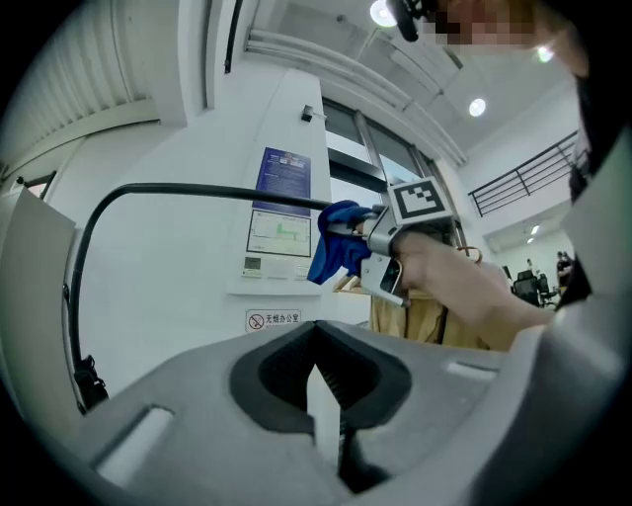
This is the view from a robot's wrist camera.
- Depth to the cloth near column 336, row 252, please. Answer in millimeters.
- Approx. 250 millimeters.
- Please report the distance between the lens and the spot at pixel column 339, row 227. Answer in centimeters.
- Approx. 23 centimeters.
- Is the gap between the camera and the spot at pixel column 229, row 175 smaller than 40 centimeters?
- Nope.
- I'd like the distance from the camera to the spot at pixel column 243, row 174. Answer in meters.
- Approx. 0.71 meters.
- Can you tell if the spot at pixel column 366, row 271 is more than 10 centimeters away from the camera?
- Yep.
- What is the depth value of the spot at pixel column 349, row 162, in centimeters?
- Approx. 144 centimeters.
